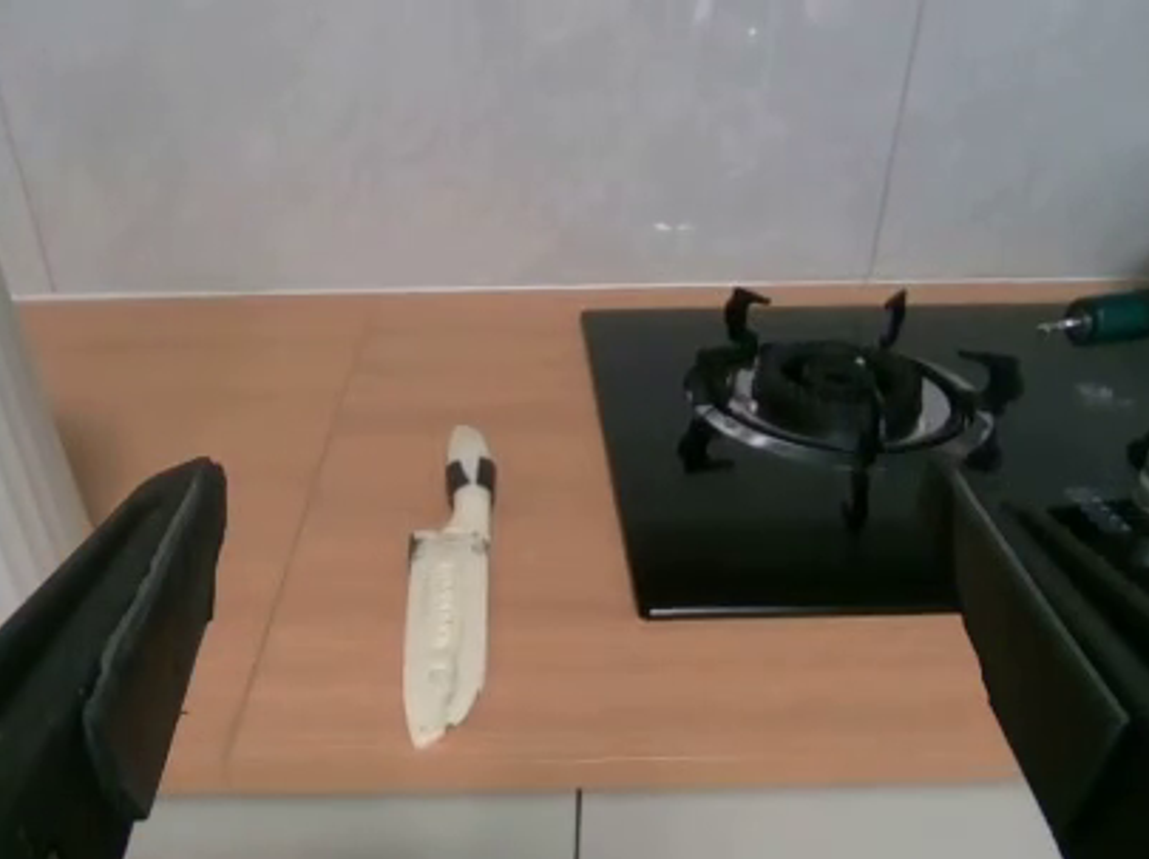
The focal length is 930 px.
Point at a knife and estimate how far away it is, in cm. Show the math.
Pixel: (446, 554)
Edges: (410, 585), (487, 589)
Span in the image = sqrt((487 - 410)^2 + (589 - 585)^2) = 77 px
Real span: about 3.9 cm
Distance from the camera = focal length * real span / span in the image = 930 * 3.9 / 77 = 47.1 cm
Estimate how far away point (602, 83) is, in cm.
81.0
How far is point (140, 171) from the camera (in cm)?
84.1
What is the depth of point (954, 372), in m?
0.670
